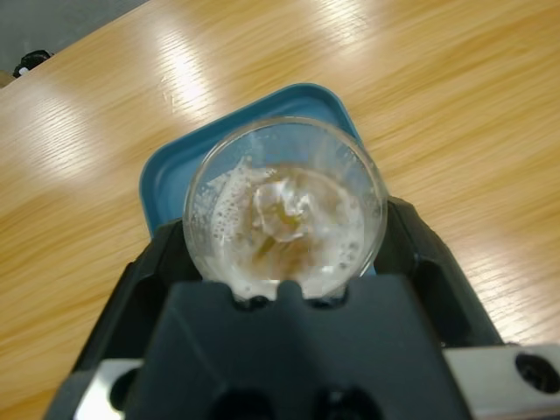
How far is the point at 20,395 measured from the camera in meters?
0.211

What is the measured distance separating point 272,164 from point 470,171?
0.498 ft

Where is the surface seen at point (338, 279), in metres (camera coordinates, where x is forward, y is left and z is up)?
(0.091, -0.018, -0.018)

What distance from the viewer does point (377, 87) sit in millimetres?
199

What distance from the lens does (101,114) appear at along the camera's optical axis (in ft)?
0.798

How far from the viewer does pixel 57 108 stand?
10.15 inches

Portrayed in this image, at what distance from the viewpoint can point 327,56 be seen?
21.1cm

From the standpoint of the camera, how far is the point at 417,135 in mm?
188

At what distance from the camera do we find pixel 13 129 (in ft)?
0.880

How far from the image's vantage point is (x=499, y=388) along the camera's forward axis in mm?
43

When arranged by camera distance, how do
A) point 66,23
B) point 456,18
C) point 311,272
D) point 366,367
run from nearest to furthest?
point 366,367, point 311,272, point 456,18, point 66,23

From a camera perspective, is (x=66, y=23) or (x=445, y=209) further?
(x=66, y=23)

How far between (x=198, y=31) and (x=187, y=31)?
0.011m

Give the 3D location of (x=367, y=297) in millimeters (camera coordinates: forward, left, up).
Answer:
(52, -16, -14)

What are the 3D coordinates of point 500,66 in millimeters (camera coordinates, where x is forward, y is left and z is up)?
(184, -156, 116)

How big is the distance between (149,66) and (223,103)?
91 mm

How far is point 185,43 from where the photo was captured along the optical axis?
0.241m

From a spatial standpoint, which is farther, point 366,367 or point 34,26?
point 34,26

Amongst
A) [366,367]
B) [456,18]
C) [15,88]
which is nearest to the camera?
[366,367]

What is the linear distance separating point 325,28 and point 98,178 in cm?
23.6

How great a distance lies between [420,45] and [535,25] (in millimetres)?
87

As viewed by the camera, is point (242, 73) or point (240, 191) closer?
point (240, 191)

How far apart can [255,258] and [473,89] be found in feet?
0.671
